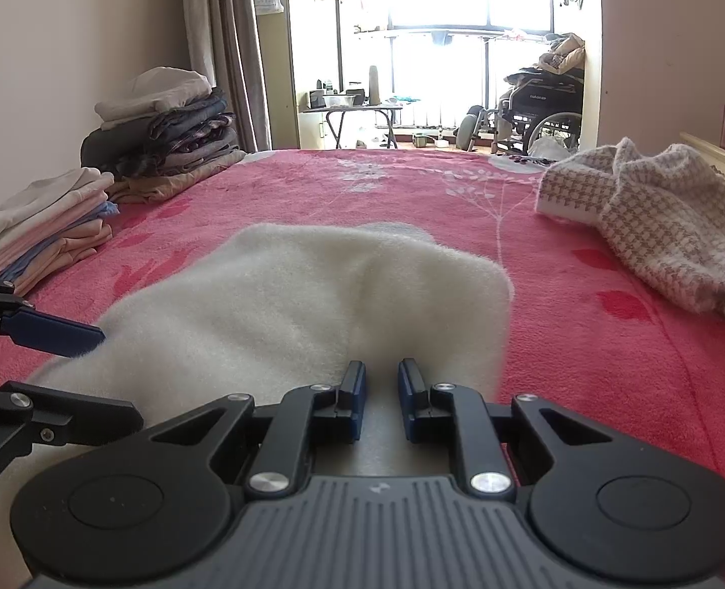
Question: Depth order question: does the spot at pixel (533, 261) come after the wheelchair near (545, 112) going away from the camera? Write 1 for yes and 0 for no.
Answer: 0

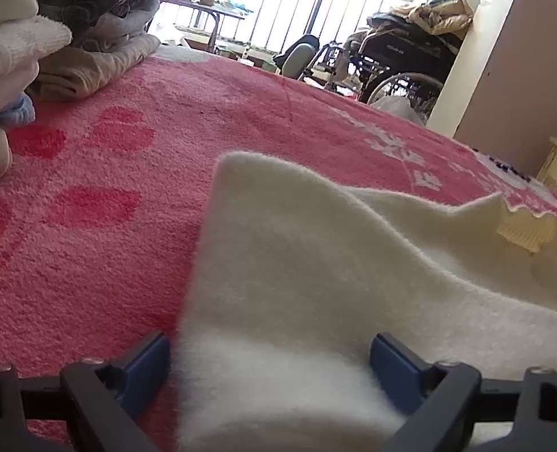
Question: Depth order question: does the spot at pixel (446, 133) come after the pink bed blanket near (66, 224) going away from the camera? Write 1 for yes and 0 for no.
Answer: 1

